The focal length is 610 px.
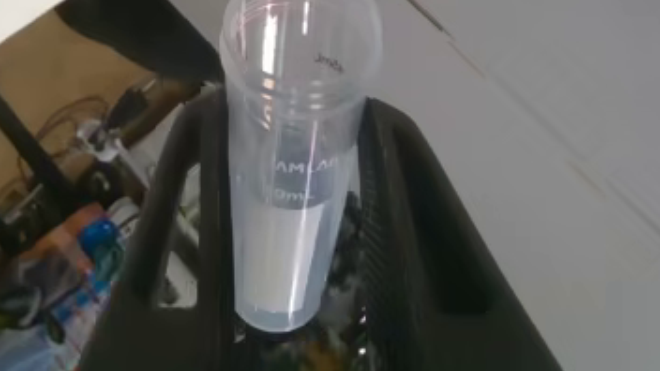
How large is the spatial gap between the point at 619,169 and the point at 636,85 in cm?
7.3

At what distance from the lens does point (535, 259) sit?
55.2 centimetres

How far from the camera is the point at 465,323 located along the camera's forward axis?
8.2 centimetres

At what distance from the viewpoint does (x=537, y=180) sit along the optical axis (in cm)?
48.8

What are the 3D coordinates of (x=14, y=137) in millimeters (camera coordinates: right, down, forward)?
(-492, -73, 885)

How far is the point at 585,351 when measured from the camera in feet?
1.866

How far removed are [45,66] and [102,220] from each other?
30.38 inches

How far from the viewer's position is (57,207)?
0.914m

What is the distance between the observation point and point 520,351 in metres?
0.079

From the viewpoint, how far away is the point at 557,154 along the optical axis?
1.491 feet

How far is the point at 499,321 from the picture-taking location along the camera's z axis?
0.083 meters

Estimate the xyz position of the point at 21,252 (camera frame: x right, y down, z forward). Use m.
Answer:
(-0.426, 0.093, 0.794)

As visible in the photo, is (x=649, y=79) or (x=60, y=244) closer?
(x=649, y=79)

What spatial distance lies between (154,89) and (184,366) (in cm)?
200.8

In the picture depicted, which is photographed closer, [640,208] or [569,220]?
[640,208]

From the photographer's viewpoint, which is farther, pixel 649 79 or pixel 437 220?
pixel 649 79

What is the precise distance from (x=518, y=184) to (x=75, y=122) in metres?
1.615

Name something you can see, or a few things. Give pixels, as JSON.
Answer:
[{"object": "clear test tube", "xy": [289, 139]}]
